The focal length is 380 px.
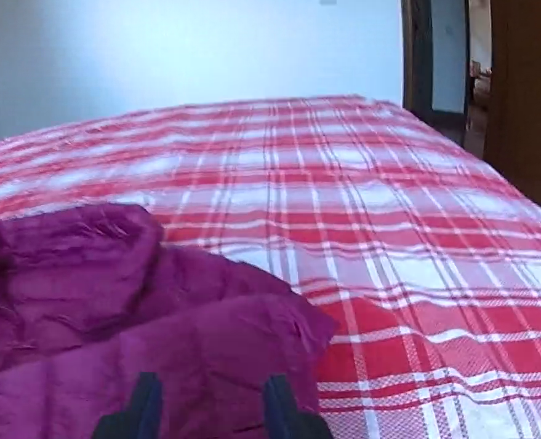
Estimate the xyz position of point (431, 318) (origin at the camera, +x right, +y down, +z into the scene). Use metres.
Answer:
(0.131, 0.073, 0.276)

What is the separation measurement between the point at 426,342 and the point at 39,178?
27.78 inches

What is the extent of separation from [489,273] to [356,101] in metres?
0.855

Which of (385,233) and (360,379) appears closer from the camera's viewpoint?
(360,379)

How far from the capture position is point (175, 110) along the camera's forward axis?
112.4 centimetres

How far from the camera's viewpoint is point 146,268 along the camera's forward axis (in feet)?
0.887

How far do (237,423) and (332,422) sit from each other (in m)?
0.064

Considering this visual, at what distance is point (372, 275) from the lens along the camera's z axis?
1.081 feet

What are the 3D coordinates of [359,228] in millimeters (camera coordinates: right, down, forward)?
(97, 8, 407)

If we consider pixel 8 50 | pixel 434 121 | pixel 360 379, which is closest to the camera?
pixel 360 379

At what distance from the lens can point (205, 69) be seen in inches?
77.20

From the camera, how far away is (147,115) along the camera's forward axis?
1.102 metres

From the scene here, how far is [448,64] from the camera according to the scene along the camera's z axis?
3.539 metres

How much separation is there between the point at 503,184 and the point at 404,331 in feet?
1.458

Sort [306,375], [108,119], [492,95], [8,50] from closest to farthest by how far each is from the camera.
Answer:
[306,375]
[108,119]
[8,50]
[492,95]

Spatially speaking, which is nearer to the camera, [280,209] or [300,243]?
[300,243]

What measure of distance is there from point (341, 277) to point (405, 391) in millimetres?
128

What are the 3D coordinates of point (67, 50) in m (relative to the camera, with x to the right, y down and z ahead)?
(-1.089, -1.031, 1.787)

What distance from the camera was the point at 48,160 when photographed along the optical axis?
0.748 m

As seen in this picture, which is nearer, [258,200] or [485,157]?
[258,200]

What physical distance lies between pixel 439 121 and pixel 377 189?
3.712 meters

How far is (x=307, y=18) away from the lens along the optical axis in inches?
74.06

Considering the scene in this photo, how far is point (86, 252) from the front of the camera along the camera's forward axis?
0.340m
